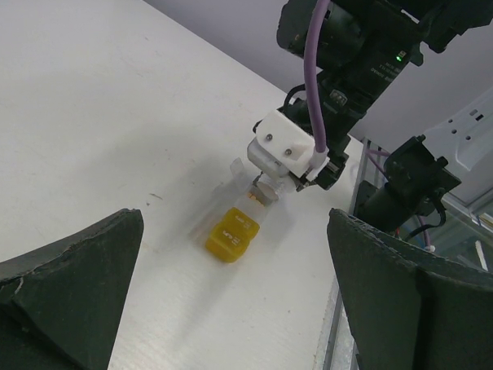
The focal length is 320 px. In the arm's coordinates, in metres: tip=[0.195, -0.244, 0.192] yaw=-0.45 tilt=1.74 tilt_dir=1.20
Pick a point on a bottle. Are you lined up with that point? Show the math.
Bottle: at (231, 235)
Going straight down, the gripper lands at: (148, 353)
Offset right in the picture ≈ 0.056 m
Offset up in the picture ≈ 0.118 m
Picture right, in the arm's axes = (cos(yaw), sin(yaw)) = (cos(-0.45), sin(-0.45)) = (0.900, -0.435)
Picture up, in the arm's axes = (-sin(yaw), cos(yaw)) = (0.435, 0.900)
Move = offset right * picture right + offset up * picture up = 0.056 * (0.900, -0.435) + 0.118 * (0.435, 0.900) = (0.102, 0.082) m
Target = tip + move = (0.195, -0.244) + (0.102, 0.082) = (0.297, -0.162) m
Length of the move = sqrt(0.102^2 + 0.082^2) = 0.131 m
Lined up (within 0.02 m)? 0.131 >= 0.02, so no
